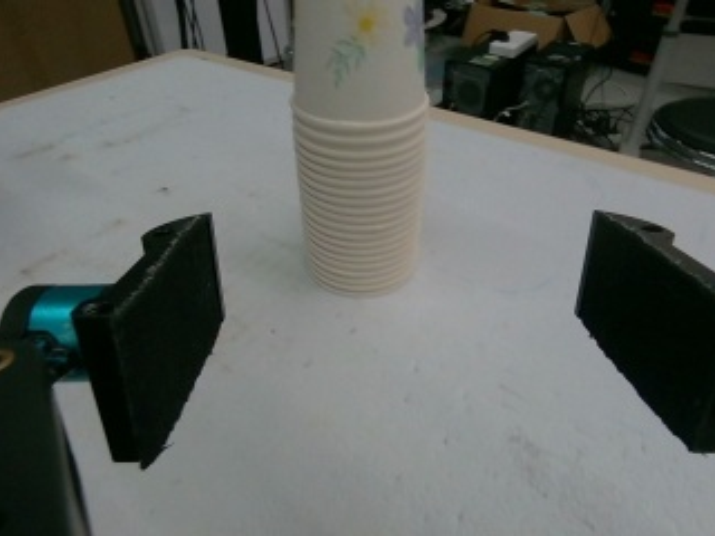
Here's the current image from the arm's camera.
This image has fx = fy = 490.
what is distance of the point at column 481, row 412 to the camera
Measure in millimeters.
Around 229 millimeters.
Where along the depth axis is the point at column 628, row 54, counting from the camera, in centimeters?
243.7 centimeters, roughly.
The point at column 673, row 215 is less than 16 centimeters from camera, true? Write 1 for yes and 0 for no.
0
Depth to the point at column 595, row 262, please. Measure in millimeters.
I'd say 105 millimeters.
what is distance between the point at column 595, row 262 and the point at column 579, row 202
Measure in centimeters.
About 29.2 centimeters apart.
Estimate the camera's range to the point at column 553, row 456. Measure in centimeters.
21.1 centimeters or so.
